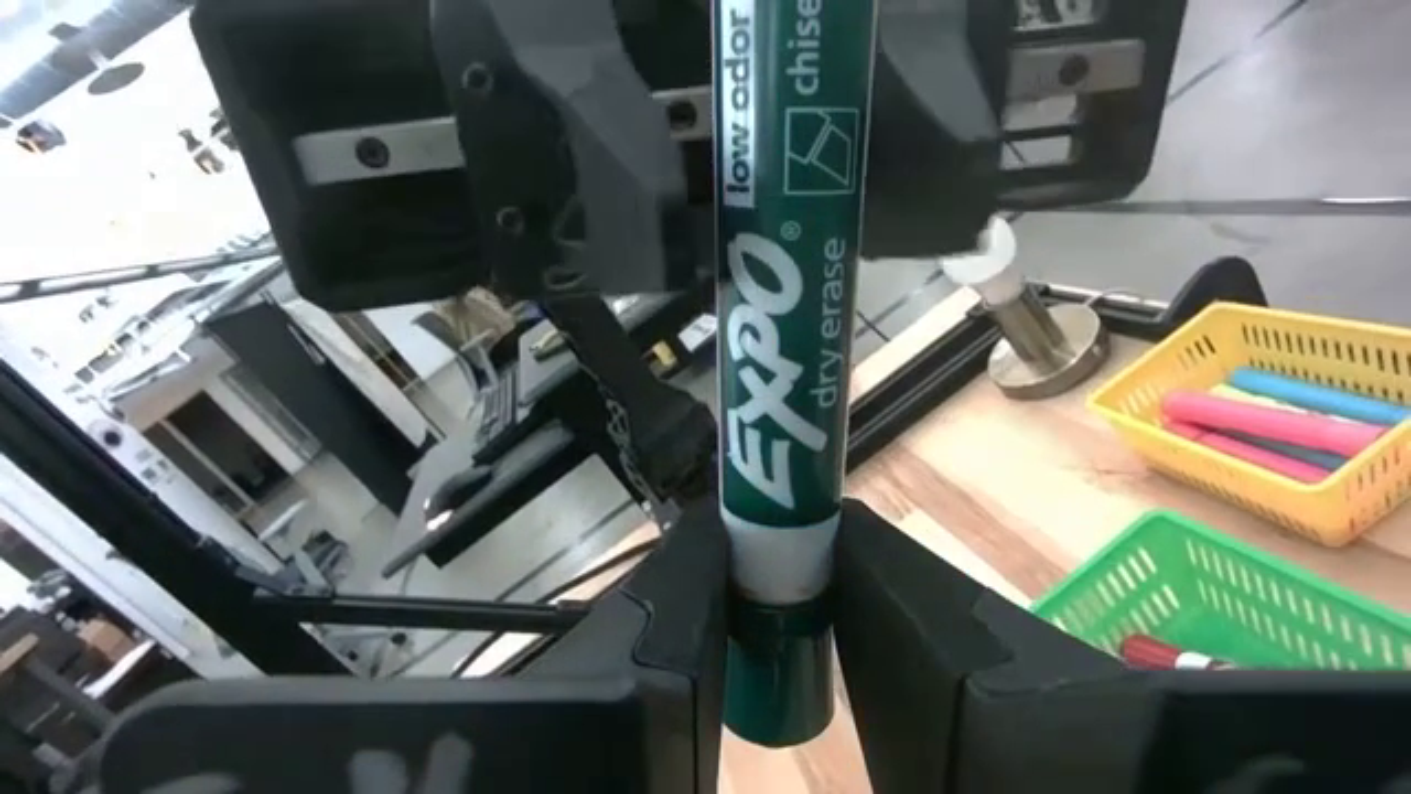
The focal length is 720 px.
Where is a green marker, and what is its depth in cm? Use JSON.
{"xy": [790, 43], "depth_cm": 7.0}
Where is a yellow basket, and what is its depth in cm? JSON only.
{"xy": [1345, 353], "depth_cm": 38.3}
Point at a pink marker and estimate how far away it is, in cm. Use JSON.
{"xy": [1202, 409], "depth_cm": 42.1}
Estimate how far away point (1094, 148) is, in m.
0.149
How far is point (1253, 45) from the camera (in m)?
3.036
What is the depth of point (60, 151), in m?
3.169
